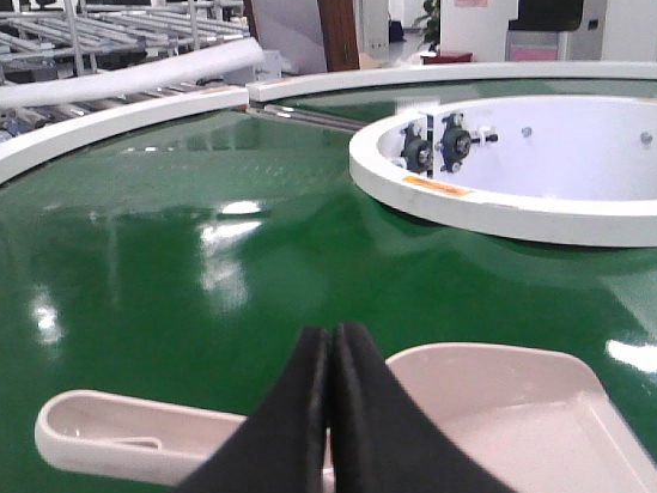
Next: the point at (403, 425) or the dustpan at (524, 424), which is closer to the camera?
Answer: the point at (403, 425)
Tell me how far into the scene the point at (237, 482) sits, measured from the camera.
Answer: about 6.7 centimetres
What's the z-distance of the point at (369, 113) from the camera?
Answer: about 124.4 centimetres
Is the point at (327, 291) further back in the scene than the point at (444, 205)?
Answer: nope
